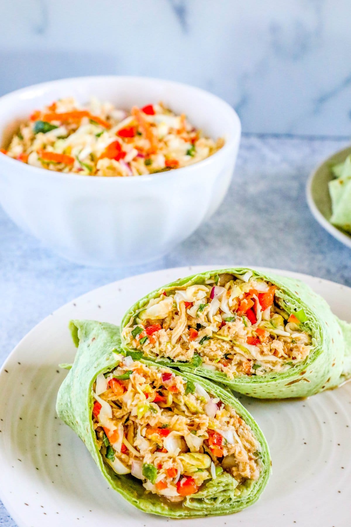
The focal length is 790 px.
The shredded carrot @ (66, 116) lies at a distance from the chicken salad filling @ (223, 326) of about 0.21 meters.
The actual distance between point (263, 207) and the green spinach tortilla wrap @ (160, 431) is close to 0.27 meters.
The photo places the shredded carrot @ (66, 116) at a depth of 0.53 meters.
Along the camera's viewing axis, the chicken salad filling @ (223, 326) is 0.40 meters out.
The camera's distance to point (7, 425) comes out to 0.38 meters.
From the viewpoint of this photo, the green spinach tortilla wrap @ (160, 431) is 0.37 meters away.
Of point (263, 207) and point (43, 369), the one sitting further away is point (263, 207).
